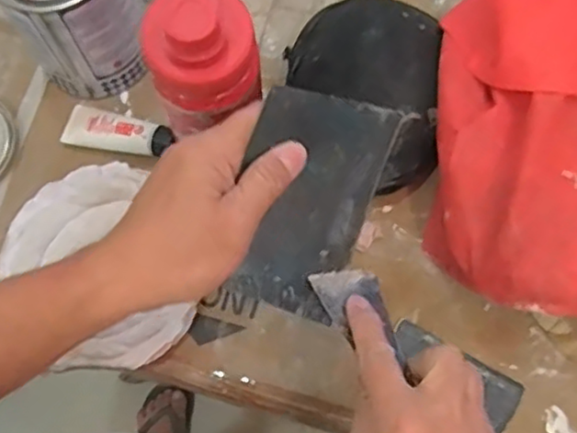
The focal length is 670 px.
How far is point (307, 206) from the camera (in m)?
0.410
